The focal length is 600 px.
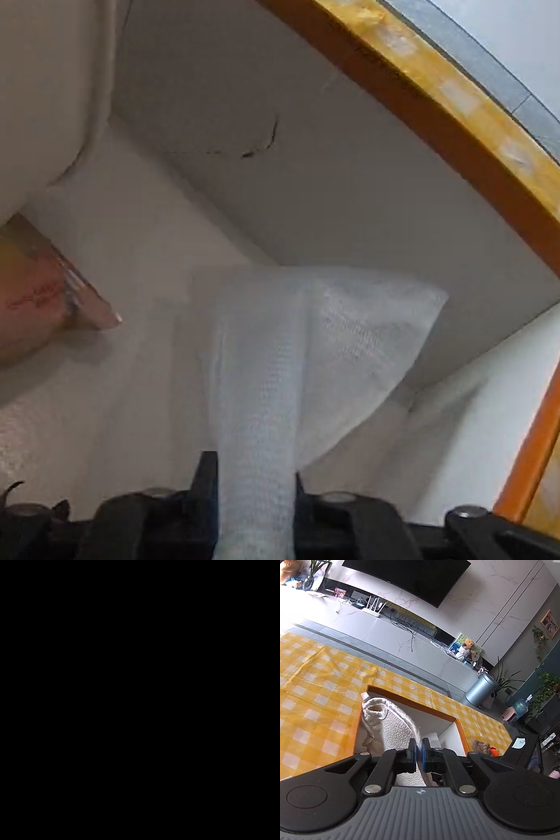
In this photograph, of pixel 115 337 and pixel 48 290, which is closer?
pixel 48 290

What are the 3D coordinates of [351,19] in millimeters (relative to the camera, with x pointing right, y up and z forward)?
(53, 191, 418)

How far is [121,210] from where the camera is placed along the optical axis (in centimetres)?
24.4

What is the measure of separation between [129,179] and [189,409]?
0.104 metres

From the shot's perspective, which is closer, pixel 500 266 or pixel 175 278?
pixel 500 266

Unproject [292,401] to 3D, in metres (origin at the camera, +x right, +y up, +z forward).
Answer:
(0.003, -0.024, 0.118)

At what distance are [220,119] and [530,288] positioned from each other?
13.1 cm

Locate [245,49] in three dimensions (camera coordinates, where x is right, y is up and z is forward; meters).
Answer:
(-0.012, 0.083, 0.208)

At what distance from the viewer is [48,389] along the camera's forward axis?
0.195 meters

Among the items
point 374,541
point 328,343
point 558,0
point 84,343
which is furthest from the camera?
point 558,0

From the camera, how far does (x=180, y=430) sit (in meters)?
0.207

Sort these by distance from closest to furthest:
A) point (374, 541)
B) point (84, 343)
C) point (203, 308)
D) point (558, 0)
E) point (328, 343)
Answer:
point (374, 541)
point (328, 343)
point (84, 343)
point (203, 308)
point (558, 0)

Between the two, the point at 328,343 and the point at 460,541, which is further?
the point at 328,343

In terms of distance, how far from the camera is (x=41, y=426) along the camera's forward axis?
0.617ft

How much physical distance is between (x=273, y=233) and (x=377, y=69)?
0.087 m

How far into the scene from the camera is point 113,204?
244 millimetres

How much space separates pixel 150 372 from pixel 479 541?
156 millimetres

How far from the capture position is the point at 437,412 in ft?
0.713

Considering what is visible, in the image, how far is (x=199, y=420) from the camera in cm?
21.1

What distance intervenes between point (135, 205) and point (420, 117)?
0.403ft

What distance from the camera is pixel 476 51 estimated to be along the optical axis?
4.697 feet

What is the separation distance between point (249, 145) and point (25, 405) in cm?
12.6

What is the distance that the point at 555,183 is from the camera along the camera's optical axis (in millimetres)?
419
